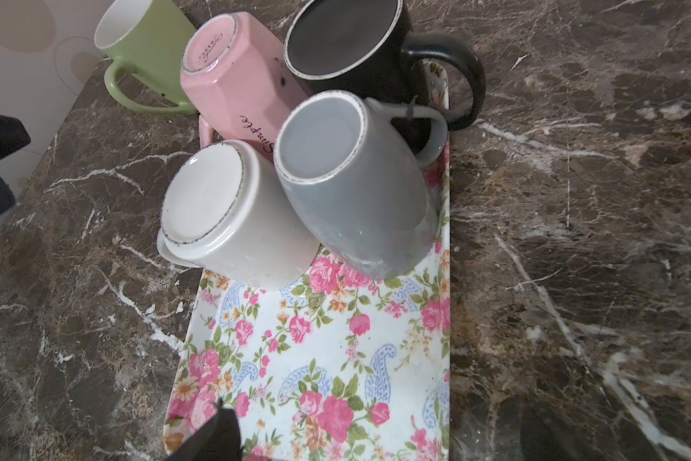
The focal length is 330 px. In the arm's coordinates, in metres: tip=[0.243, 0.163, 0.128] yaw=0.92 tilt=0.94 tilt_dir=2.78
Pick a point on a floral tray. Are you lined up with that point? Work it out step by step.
Floral tray: at (323, 356)
Going straight down, the gripper lands at: (446, 409)
Gap right in the image ≈ -0.087 m
Gap up in the image ≈ 0.030 m
Image right, in the arm's axes = (cos(yaw), sin(yaw)) = (cos(0.92), sin(0.92)) = (0.606, 0.796)
Image up, in the arm's axes = (-sin(yaw), cos(yaw)) = (-0.796, 0.606)
Move = gap right * image right + gap up * image up = -0.087 * (0.606, 0.796) + 0.030 * (-0.796, 0.606) = (-0.077, -0.051) m
Target = tip + move = (0.243, 0.163) + (-0.077, -0.051) = (0.166, 0.112) m
Length of the move = sqrt((-0.077)^2 + (-0.051)^2) = 0.092 m
Lined up (within 0.02 m)? 0.092 >= 0.02, so no
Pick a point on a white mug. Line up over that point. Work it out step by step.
White mug: at (233, 229)
Going straight down, the gripper lands at: (446, 409)
Gap right in the image ≈ -0.105 m
Gap up in the image ≈ 0.091 m
Image right, in the arm's axes = (cos(yaw), sin(yaw)) = (cos(0.92), sin(0.92)) = (0.606, 0.796)
Image up, in the arm's axes = (-sin(yaw), cos(yaw)) = (-0.796, 0.606)
Move = gap right * image right + gap up * image up = -0.105 * (0.606, 0.796) + 0.091 * (-0.796, 0.606) = (-0.136, -0.028) m
Target = tip + move = (0.243, 0.163) + (-0.136, -0.028) = (0.107, 0.135) m
Length of the move = sqrt((-0.136)^2 + (-0.028)^2) = 0.139 m
Lined up before the move (within 0.02 m)? 0.139 >= 0.02, so no
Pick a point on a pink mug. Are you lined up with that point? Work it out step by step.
Pink mug: at (239, 83)
Going straight down, the gripper lands at: (446, 409)
Gap right in the image ≈ -0.100 m
Gap up in the image ≈ 0.175 m
Image right, in the arm's axes = (cos(yaw), sin(yaw)) = (cos(0.92), sin(0.92)) = (0.606, 0.796)
Image up, in the arm's axes = (-sin(yaw), cos(yaw)) = (-0.796, 0.606)
Move = gap right * image right + gap up * image up = -0.100 * (0.606, 0.796) + 0.175 * (-0.796, 0.606) = (-0.200, 0.026) m
Target = tip + move = (0.243, 0.163) + (-0.200, 0.026) = (0.043, 0.189) m
Length of the move = sqrt((-0.200)^2 + 0.026^2) = 0.202 m
Lined up (within 0.02 m)? 0.202 >= 0.02, so no
